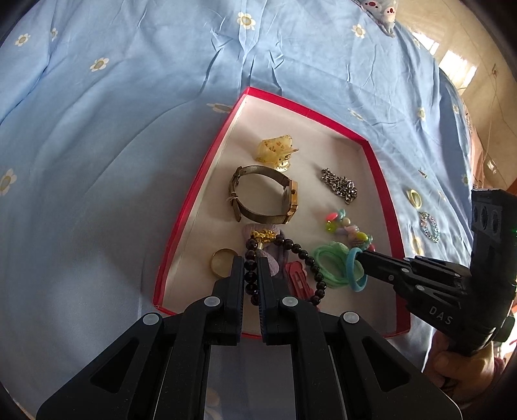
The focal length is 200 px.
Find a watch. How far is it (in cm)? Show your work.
Pixel: (290, 196)
Endpoints: (229, 194), (297, 194)
Size in pixels = 297 - 229 = 68 px
True size ~ 5.6 cm
Distance = focal length * true size / size in pixels = 200 * 5.6 / 68 = 16.5 cm
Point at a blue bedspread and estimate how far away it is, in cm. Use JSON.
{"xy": [115, 94], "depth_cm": 21.7}
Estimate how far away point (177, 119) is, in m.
0.191
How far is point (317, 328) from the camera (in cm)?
6.1
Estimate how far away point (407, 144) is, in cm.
40.5
